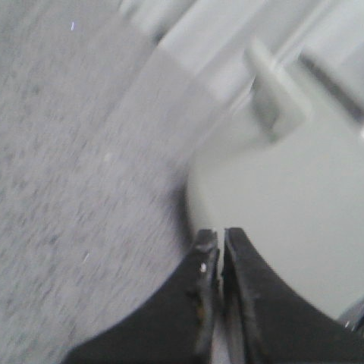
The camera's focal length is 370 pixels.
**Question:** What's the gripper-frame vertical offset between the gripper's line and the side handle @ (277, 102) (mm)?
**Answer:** 31 millimeters up

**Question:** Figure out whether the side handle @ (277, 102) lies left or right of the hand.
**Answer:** Right

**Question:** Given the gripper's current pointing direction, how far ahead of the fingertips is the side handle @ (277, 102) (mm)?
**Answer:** Around 118 millimeters

